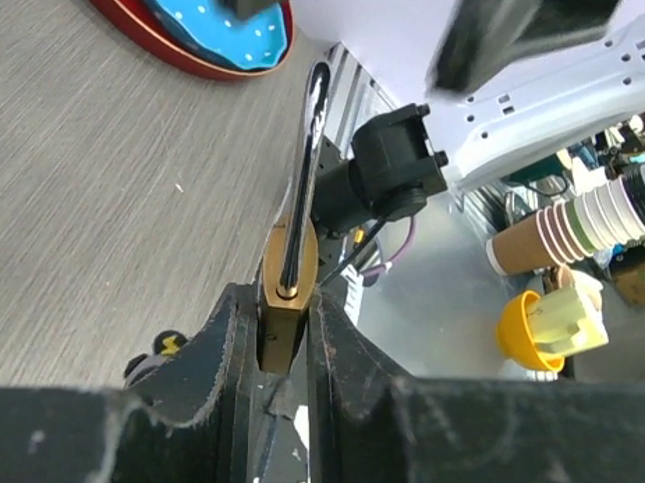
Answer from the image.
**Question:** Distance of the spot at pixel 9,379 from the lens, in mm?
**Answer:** About 296 millimeters.

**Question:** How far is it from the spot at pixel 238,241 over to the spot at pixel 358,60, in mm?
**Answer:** About 429 millimeters.

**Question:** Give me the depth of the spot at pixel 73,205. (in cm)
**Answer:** About 36.5 centimeters.

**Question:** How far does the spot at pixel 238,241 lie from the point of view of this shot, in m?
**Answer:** About 0.474 meters.

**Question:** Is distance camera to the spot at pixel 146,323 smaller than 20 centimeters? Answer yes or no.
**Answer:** No.

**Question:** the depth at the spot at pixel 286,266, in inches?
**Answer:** About 5.1 inches.

